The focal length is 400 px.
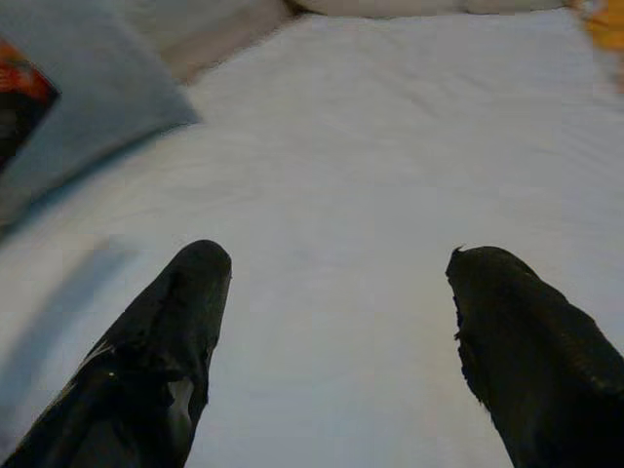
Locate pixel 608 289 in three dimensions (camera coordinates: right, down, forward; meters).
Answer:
(0.227, 0.044, 0.302)

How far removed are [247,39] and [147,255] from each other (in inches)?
28.28

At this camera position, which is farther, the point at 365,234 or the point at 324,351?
the point at 365,234

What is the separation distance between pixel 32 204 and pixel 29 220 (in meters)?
0.033

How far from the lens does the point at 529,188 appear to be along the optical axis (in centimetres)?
40.7

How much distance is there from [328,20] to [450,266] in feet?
3.310

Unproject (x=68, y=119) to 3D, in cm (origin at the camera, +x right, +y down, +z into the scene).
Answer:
(-27.2, -12.6, 43.9)

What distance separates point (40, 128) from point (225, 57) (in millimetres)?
513

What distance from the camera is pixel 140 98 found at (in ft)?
1.698

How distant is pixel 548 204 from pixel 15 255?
1.721ft

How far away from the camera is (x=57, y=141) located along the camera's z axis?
0.433m

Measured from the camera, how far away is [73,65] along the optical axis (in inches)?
17.40

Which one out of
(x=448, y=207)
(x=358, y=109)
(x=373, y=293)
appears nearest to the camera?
(x=373, y=293)

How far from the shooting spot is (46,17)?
1.423 feet

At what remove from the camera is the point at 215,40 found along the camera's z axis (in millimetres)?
854

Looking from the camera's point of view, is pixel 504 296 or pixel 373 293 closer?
pixel 504 296

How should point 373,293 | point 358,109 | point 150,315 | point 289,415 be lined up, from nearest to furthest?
point 150,315 → point 289,415 → point 373,293 → point 358,109

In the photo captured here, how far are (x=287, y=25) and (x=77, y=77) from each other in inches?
25.68

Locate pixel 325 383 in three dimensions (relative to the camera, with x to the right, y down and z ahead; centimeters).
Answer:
(0.9, 10.3, 26.7)

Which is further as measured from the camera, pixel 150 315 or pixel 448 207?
pixel 448 207

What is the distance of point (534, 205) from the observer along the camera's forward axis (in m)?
0.386

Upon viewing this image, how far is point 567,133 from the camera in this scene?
0.484 m

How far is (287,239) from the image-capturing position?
14.84 inches
